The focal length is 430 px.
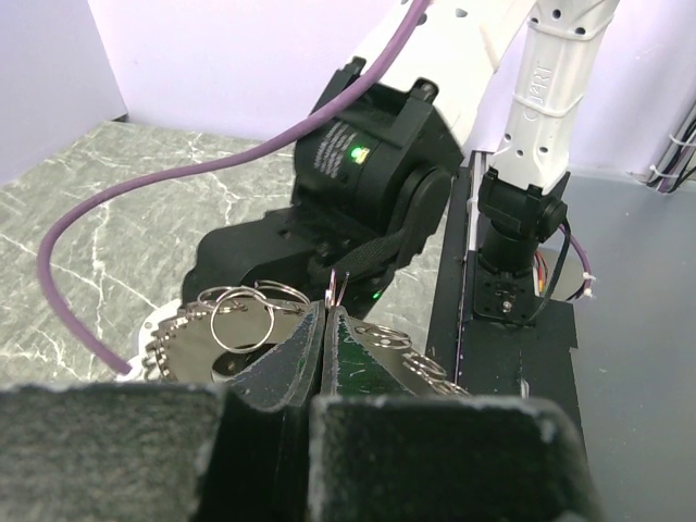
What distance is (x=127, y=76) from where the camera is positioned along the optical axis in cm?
83.5

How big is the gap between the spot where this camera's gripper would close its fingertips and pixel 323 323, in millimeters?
26

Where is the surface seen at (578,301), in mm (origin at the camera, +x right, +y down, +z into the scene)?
(275, 45, 502)

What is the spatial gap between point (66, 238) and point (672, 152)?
2.970 feet

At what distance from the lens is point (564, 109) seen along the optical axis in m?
0.358

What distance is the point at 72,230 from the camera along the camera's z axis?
0.605m

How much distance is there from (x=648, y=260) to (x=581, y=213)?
0.369ft

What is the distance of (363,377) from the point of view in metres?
0.085

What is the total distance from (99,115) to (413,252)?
852 millimetres

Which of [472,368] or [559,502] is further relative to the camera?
[472,368]

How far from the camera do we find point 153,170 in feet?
2.366

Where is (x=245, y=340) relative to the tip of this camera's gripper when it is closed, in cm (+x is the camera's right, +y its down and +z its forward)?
(-3.6, 1.4, 2.7)

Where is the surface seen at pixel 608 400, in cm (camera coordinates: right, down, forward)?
(25.5, 13.3, 41.0)

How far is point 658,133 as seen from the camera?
66.4 centimetres

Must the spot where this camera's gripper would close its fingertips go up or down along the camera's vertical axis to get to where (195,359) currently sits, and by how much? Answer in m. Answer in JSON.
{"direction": "down", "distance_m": 0.024}

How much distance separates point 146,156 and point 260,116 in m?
0.222

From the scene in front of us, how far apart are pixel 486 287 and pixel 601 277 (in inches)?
6.13

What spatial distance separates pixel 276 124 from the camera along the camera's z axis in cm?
82.2

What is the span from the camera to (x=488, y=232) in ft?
1.683

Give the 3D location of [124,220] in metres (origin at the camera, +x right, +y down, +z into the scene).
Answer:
(-0.326, -0.064, 0.621)

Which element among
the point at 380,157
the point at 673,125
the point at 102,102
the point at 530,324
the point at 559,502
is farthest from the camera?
the point at 102,102

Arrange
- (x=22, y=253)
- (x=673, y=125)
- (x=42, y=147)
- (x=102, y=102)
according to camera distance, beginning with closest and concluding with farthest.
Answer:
(x=22, y=253), (x=673, y=125), (x=42, y=147), (x=102, y=102)

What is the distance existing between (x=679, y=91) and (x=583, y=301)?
383 millimetres

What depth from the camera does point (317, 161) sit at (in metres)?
0.223

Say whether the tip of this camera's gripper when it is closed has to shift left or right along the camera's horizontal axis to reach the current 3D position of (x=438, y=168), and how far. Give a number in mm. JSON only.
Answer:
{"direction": "right", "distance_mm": 51}

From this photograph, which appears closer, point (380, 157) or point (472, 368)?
point (380, 157)

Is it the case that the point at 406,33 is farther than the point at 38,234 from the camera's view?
No
